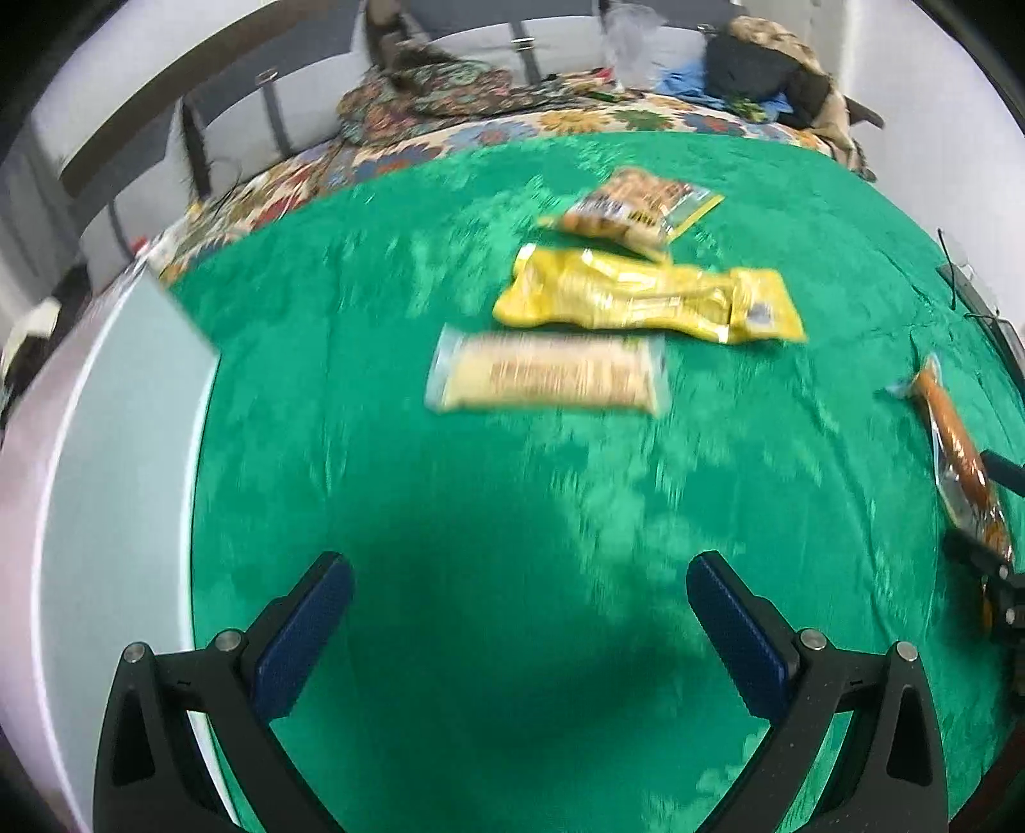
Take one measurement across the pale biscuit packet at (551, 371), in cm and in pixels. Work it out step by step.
Real span ≈ 11.0 cm
Edges: (429, 369), (666, 373)
Apparent span = sqrt((666 - 429)^2 + (373 - 369)^2) = 237 px
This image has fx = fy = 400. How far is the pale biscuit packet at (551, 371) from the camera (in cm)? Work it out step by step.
Depth = focal length * real span / apparent span = 400 * 11.0 / 237 = 18.6 cm
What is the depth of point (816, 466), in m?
0.149
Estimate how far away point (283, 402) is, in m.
0.200
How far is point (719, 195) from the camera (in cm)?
24.6
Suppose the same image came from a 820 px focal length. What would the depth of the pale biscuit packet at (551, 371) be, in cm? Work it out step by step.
Depth = focal length * real span / apparent span = 820 * 11.0 / 237 = 38.1 cm
